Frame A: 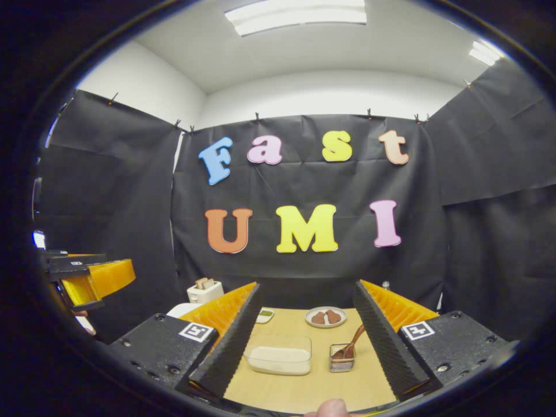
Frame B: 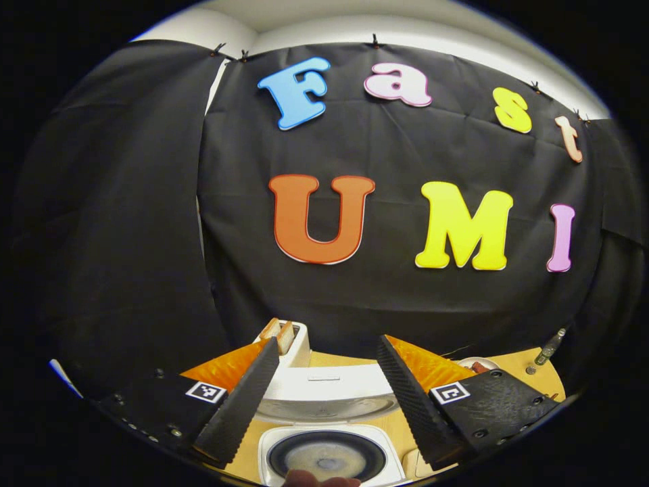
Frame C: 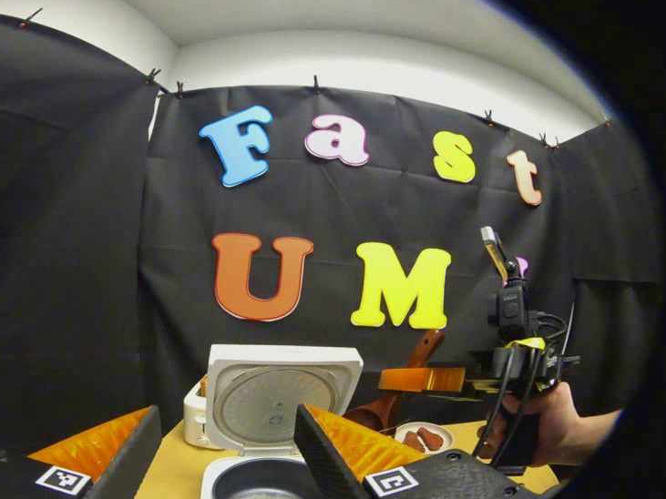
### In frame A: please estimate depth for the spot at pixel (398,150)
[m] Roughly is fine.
About 1.0m from the camera.

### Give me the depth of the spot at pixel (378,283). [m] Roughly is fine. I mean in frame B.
The spot at pixel (378,283) sits about 0.6m away.

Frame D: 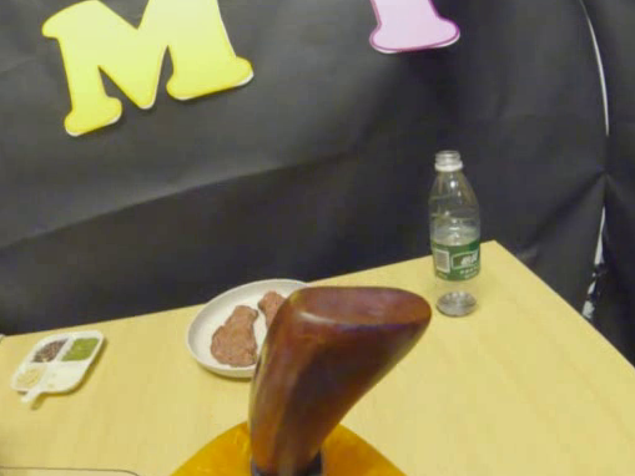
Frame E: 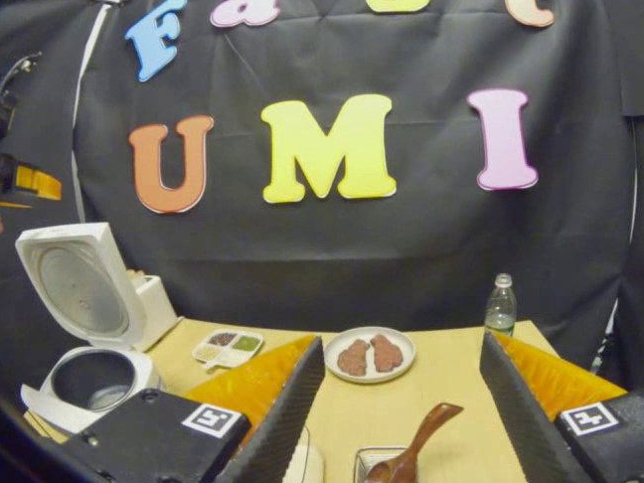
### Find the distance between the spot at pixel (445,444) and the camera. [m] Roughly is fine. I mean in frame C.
Looks like 0.6m.

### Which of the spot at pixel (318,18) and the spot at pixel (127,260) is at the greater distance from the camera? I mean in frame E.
The spot at pixel (127,260) is further away.

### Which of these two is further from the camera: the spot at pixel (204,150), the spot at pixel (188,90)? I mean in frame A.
The spot at pixel (188,90) lies farther out.

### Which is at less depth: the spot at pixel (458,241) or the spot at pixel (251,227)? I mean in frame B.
The spot at pixel (458,241) is nearer.

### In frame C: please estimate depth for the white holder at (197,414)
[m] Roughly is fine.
Maybe 0.5m.

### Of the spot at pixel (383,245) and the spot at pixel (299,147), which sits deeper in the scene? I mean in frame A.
The spot at pixel (299,147), it's more distant.

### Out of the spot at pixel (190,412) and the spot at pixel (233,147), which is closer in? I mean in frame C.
Should be the spot at pixel (190,412).

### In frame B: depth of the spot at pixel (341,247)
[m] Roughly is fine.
The camera is 0.6m from the spot at pixel (341,247).

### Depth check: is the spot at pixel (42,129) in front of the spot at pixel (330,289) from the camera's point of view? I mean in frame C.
Yep.

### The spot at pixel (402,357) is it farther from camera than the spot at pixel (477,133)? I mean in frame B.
Nope.

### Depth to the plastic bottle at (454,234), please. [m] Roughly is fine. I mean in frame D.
0.4m from the camera.

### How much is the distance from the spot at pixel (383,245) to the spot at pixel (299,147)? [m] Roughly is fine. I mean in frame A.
The distance is about 0.9m.

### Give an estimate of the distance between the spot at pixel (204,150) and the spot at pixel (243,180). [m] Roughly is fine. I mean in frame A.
It's about 0.4m.

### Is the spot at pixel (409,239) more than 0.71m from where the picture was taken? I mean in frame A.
Yep.

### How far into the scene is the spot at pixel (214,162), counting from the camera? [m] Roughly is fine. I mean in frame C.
The camera is 0.9m from the spot at pixel (214,162).

